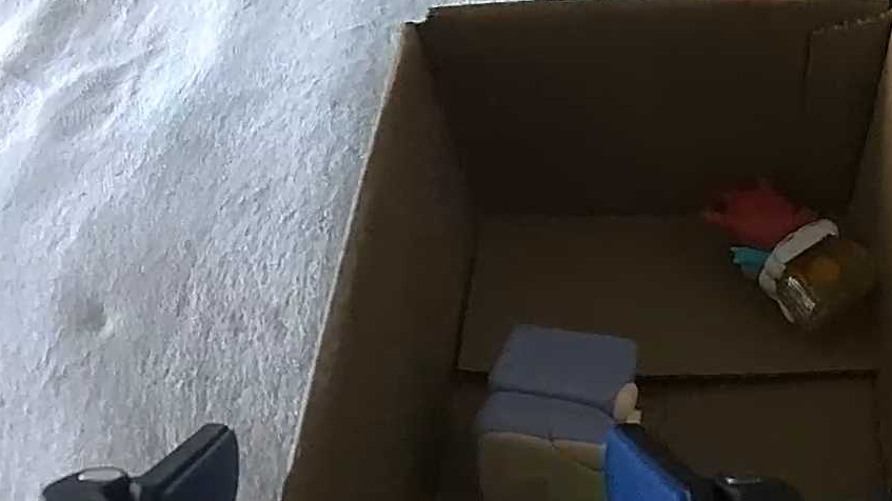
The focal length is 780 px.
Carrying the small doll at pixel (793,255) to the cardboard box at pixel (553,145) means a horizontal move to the left in the frame.
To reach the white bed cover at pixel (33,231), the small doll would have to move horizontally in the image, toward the left.
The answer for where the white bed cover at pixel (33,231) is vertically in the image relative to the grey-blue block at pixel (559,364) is up.
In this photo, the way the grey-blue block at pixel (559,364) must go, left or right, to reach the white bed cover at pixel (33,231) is left.
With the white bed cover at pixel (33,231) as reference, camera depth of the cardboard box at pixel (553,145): closer.
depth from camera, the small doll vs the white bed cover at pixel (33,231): closer
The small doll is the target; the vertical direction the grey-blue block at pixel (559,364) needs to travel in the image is up.
